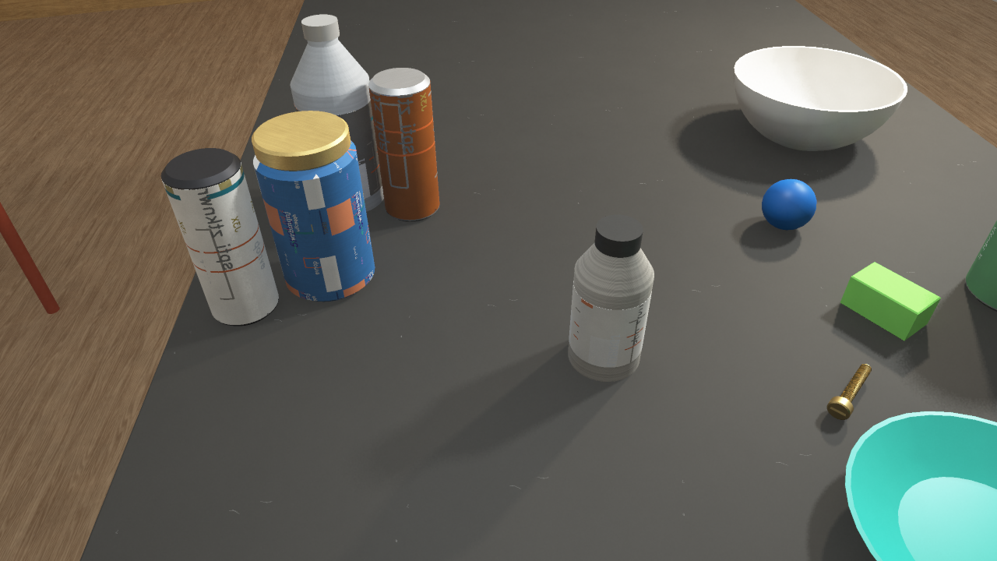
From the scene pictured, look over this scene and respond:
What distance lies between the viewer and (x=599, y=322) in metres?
0.458

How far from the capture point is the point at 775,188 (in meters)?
0.616

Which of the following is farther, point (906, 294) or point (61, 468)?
point (61, 468)

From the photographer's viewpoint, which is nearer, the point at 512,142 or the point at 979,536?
the point at 979,536

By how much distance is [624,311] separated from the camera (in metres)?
0.449

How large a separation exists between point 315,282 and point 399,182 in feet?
0.434

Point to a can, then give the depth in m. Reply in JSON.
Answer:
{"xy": [222, 234], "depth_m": 0.483}

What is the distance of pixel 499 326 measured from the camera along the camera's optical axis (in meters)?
0.538

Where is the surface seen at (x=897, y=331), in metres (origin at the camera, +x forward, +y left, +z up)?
(0.521, -0.306, -0.039)

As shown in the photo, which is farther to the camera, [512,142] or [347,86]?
[512,142]

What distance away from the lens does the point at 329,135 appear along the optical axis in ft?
1.616

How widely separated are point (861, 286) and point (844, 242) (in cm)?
10.0

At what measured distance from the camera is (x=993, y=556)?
1.255ft

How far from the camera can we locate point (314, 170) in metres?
0.486

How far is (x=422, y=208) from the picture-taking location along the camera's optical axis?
2.104 ft

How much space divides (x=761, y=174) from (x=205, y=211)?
541 millimetres

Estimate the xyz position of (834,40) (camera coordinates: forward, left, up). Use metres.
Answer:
(1.005, -0.497, 0.354)

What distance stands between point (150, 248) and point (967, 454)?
6.149ft
